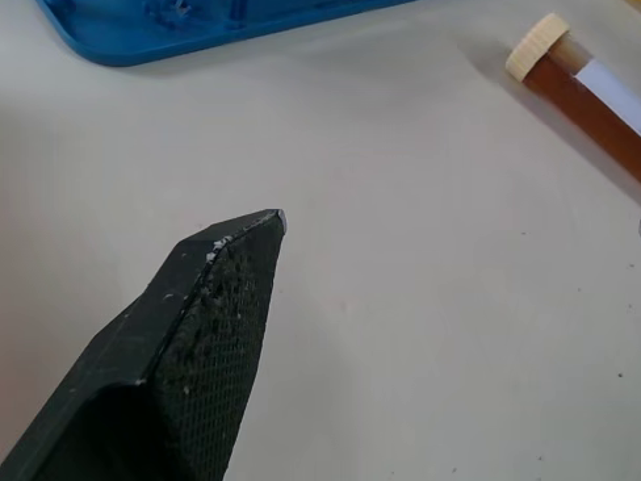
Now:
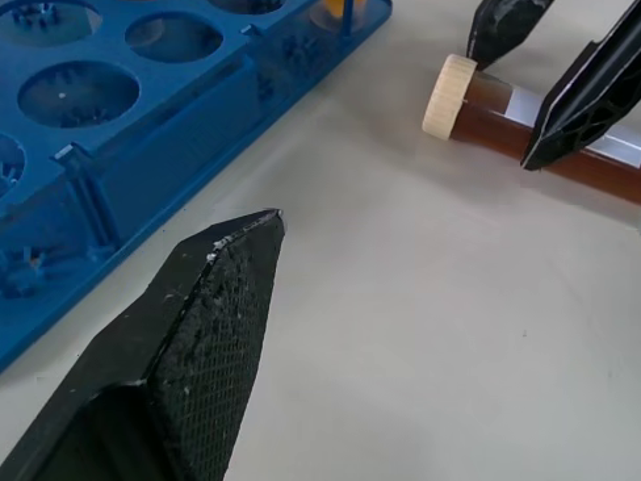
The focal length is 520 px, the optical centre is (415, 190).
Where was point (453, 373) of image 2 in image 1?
[451, 226]
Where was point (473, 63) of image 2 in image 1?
[567, 25]
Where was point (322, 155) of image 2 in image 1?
[412, 46]
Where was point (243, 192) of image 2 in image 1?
[342, 41]
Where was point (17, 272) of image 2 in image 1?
[167, 11]
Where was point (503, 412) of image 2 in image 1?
[478, 269]
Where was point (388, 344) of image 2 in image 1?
[409, 184]
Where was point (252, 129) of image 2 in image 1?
[367, 2]
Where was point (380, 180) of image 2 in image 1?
[450, 82]
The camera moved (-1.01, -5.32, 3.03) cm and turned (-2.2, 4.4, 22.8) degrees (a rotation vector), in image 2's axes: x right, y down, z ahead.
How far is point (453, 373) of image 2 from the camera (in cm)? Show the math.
Same point in image 1: (451, 226)
Lens distortion: small
With the camera's turn undone = (451, 226) rotated by (2.2, -4.4, -22.8) degrees = (419, 198)
Shift in y = 198 − 373 = -175 px
Pixels from centre = 198 − 190 = 8 px
Depth = (focal length × move down − pixels from centre × move ahead) ÷ shift = (520 × (-5.32) − 8 × 3.03) ÷ (-175) = (-2766.4 − 24.24) ÷ (-175) = -2790.64 ÷ (-175) = 15.9 cm
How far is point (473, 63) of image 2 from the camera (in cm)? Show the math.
Same point in image 1: (567, 25)
Lens distortion: small
With the camera's turn undone = (567, 25) rotated by (2.2, -4.4, -22.8) degrees = (448, -33)
Shift in y = -33 − 63 = -96 px
Pixels from centre = -33 − 190 = -223 px
Depth = (focal length × move down − pixels from centre × move ahead) ÷ shift = (520 × (-5.32) − (-223) × 3.03) ÷ (-96) = (-2766.4 − (-675.69)) ÷ (-96) = -2090.71 ÷ (-96) = 21.8 cm
